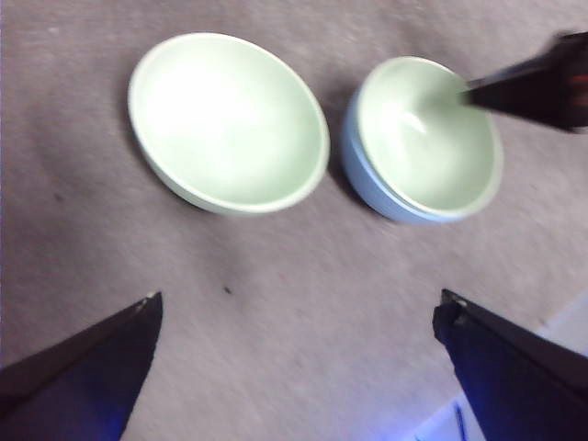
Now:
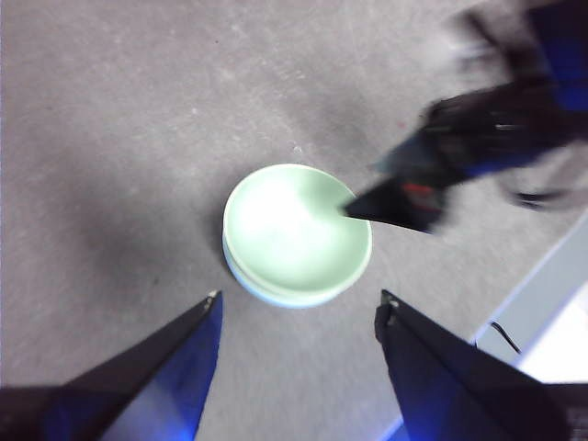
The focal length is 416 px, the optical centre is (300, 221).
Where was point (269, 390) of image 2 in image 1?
[352, 306]
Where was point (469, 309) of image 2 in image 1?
[553, 290]
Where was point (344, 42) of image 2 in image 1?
out of view
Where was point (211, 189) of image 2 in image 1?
[319, 80]
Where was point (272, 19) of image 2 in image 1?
out of view
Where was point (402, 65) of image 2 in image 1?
[512, 40]
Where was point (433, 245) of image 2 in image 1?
[525, 217]
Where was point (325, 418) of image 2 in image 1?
[406, 355]
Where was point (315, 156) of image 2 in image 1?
hidden
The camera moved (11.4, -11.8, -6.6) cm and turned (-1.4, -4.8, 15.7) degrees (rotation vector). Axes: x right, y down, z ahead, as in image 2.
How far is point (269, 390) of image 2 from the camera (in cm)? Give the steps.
In image 1: (352, 306)
Lens distortion: small
Without the rotation = (352, 306) rotated by (1.4, 4.8, -15.7) degrees = (407, 275)
Shift in x = 407 - 269 = 138 px
Pixels from centre = 407 - 300 = 107 px
Depth = (focal length * move right - pixels from centre * move ahead) / shift = (416 * 11.4 - 107 * (-6.6)) / 138 = (4742.4 - (-706.2)) / 138 = 5448.6 / 138 = 39.5 cm
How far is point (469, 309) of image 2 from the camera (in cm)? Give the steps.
In image 1: (553, 290)
Lens distortion: small
Without the rotation = (553, 290) rotated by (1.4, 4.8, -15.7) degrees = (611, 204)
Shift in x = 611 - 469 = 142 px
Pixels from centre = 611 - 300 = 311 px
Depth = (focal length * move right - pixels from centre * move ahead) / shift = (416 * 11.4 - 311 * (-6.6)) / 142 = (4742.4 - (-2052.6)) / 142 = 6795 / 142 = 47.9 cm
